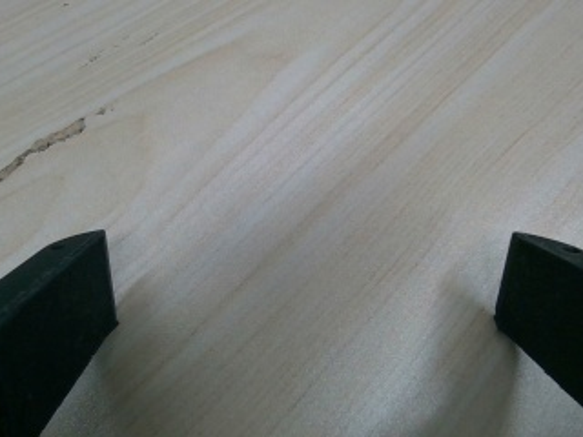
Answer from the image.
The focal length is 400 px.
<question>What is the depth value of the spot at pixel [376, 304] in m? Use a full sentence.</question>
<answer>The distance between the camera and the spot at pixel [376, 304] comes out to 0.099 metres.</answer>
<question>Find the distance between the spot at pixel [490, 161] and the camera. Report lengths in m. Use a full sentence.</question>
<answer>The camera depth at the spot at pixel [490, 161] is 0.121 metres.</answer>
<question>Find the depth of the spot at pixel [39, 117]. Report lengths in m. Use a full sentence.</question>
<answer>The camera is separated from the spot at pixel [39, 117] by 0.120 metres.</answer>
